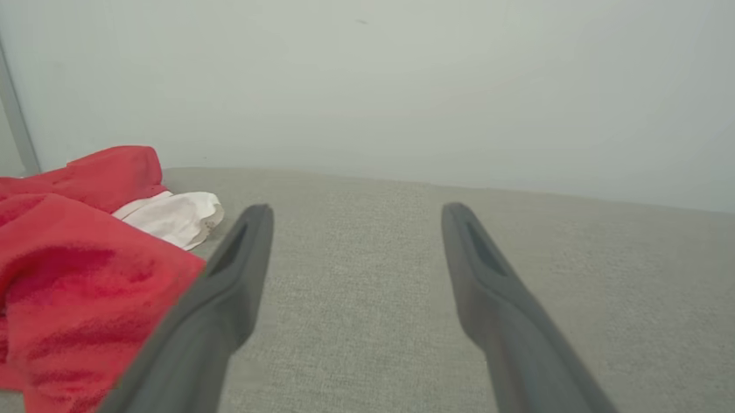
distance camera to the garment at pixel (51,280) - 24 cm
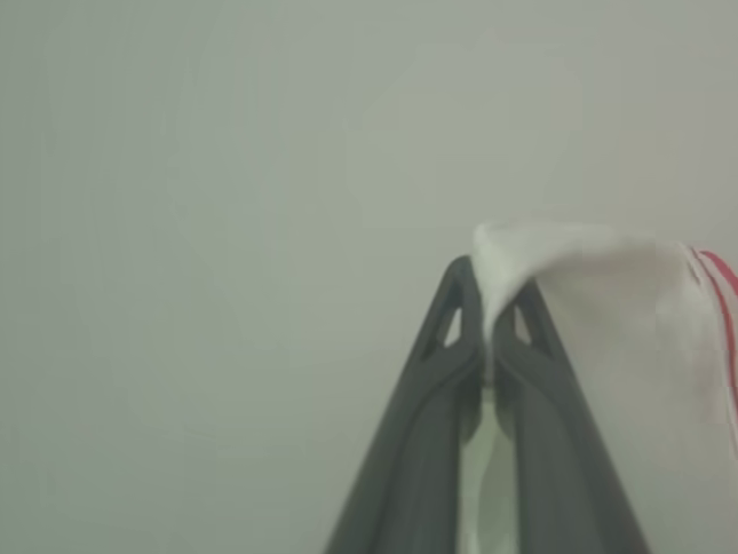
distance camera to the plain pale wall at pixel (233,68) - 26 cm
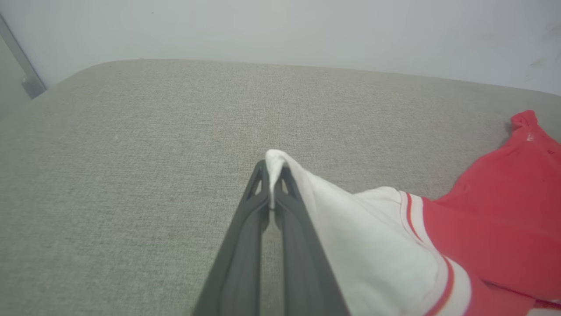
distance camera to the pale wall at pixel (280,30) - 53 cm
